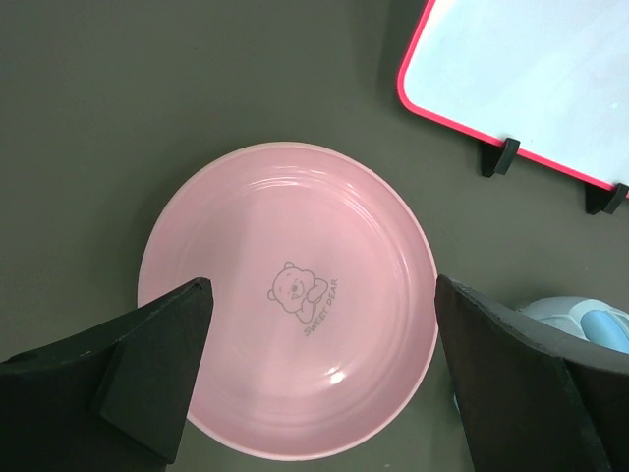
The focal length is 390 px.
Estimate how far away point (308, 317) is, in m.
0.271
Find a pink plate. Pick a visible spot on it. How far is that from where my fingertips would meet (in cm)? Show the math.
Where the fingertips would meet: pixel (321, 286), depth ≈ 14.9 cm
Pink plate: pixel (313, 253), depth ≈ 27.9 cm
Forward = object depth − fingertip depth = 27.9 − 14.9 = 13.0 cm
Right of the fingertips ≈ -0.6 cm
Down from the fingertips ≈ -0.7 cm
Straight-line distance = √(forward² + right² + down²) = √(13.0² + (-0.6)² + (-0.7)²) = 13.0 cm
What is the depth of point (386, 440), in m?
0.282
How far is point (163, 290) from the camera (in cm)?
23.1
